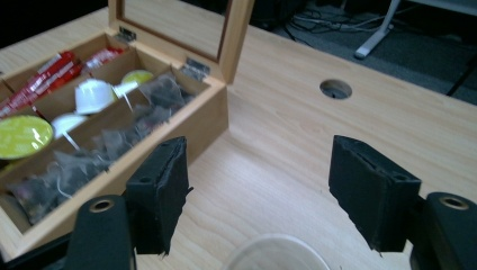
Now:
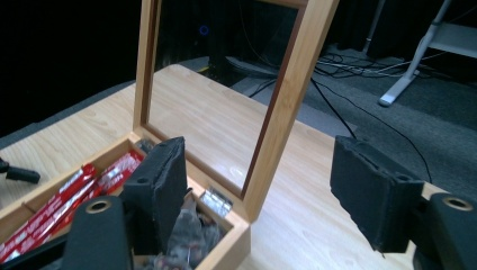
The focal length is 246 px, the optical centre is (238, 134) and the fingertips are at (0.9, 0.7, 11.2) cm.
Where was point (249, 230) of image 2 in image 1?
[225, 89]
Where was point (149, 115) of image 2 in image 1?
[124, 10]
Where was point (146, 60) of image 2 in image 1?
out of view
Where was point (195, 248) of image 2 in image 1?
[175, 107]
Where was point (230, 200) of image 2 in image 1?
[207, 66]
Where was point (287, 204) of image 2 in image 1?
[262, 94]
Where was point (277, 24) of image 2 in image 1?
out of view
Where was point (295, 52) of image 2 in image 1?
out of view
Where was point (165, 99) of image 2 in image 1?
out of view
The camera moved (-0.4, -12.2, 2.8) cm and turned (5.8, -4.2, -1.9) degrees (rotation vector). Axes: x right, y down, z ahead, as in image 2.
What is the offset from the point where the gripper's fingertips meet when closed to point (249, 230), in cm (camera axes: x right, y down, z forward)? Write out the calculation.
In image 1: (225, 89)
Lens distortion: small
With the camera's turn undone = (225, 89) rotated by (-5.8, 4.2, 1.9) degrees = (244, 114)
Disparity in y = 114 - 230 = -116 px
Pixels from centre = 114 - 134 = -20 px
Depth = (focal length * move down - pixels from centre * move ahead) / disparity = (246 * (-12.2) - (-20) * 2.8) / (-116) = (-3001.2 - (-56)) / (-116) = -2945.2 / (-116) = 25.4 cm
Right of the camera = (x - centre x) * depth / focal length = (249 - 238) * 25.4 / 246 = 1.1 cm
Down from the camera = (y - centre y) * depth / focal length = (230 - 134) * 25.4 / 246 = 9.9 cm
Offset = (right, down, depth) - fingertips = (1.1, 9.9, 25.4) - (0.9, 0.7, 11.2) = (0.2, 9.2, 14.2) cm
Between the fingers? no
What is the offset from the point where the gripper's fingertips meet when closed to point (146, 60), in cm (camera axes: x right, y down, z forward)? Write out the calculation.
In image 1: out of view, so can't triangulate
Depth: about 31.2 cm
Right of the camera: about -11.7 cm
Down from the camera: about -9.6 cm
Offset = (right, down, depth) - fingertips = (-11.7, -9.6, 31.2) - (0.9, 0.7, 11.2) = (-12.6, -10.3, 20.0) cm
Between the fingers? no
